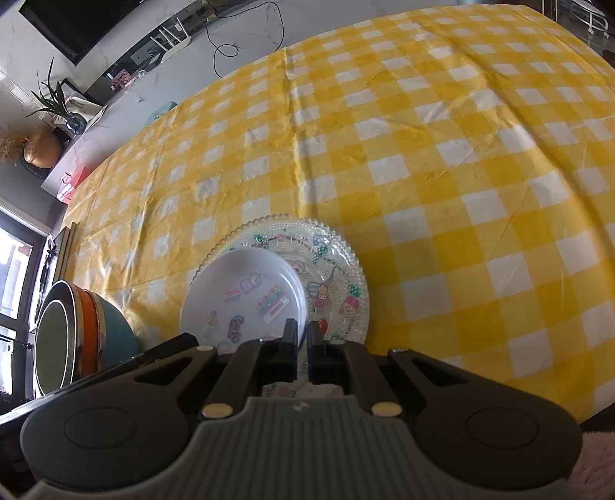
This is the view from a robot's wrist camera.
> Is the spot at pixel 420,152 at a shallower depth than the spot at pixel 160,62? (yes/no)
Yes.
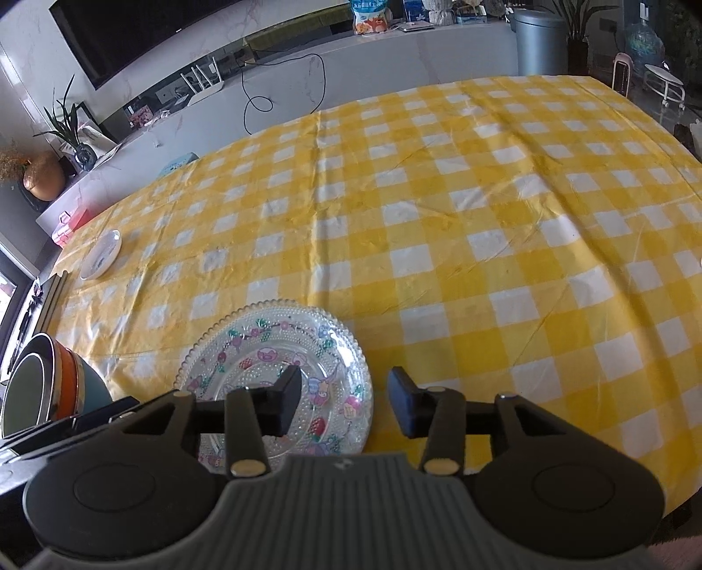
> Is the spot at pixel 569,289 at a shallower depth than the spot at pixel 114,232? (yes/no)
Yes.
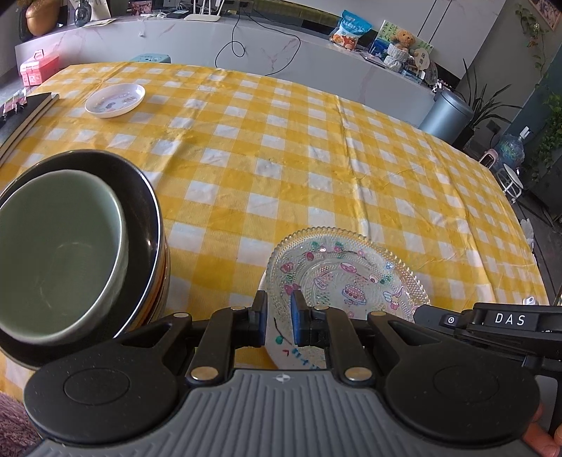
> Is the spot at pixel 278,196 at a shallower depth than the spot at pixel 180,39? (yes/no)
Yes.
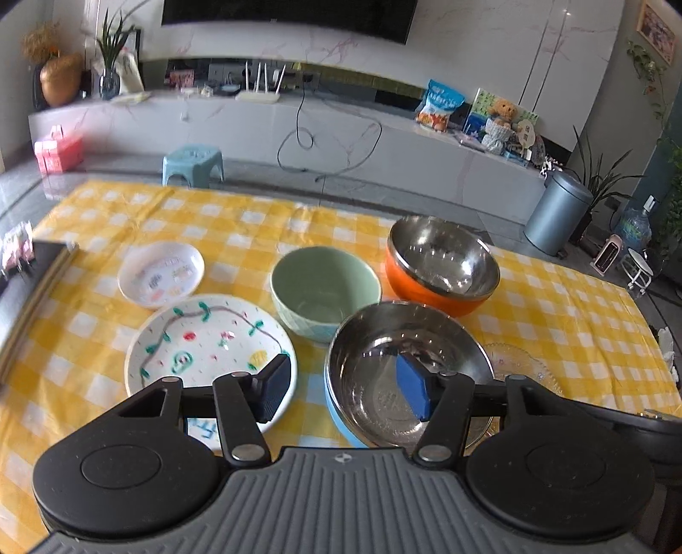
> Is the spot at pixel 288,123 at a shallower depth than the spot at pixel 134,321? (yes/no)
No.
